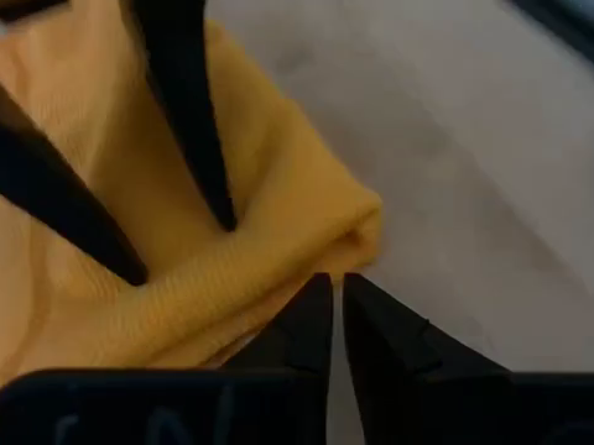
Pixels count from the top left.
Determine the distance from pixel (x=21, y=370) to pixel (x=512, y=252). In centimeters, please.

roughly 14.8cm

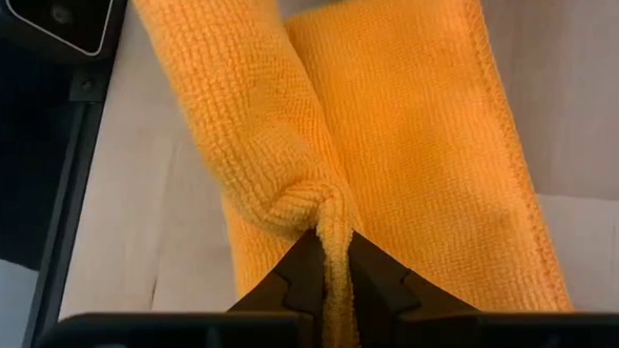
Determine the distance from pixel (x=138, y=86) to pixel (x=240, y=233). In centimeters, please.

roughly 11.3cm

